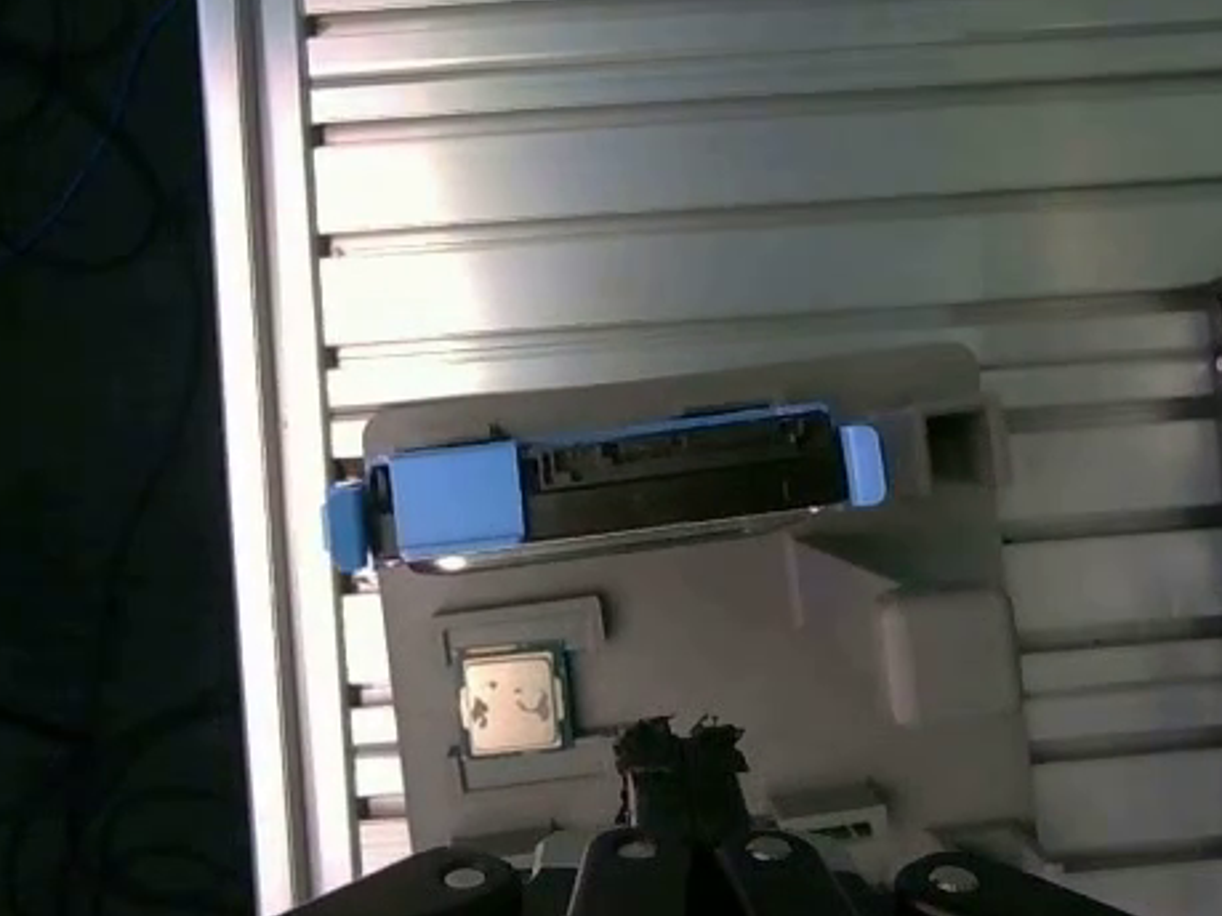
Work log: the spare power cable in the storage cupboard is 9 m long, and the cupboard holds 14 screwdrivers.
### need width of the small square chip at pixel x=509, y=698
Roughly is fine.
Close to 36 millimeters.

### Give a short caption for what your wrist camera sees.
Computer parts in a grey fixture

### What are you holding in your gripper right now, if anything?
Nothing

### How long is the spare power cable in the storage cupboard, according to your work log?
9 m

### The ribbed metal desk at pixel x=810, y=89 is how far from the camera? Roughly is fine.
It's about 378 millimeters away.

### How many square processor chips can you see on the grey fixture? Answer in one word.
One

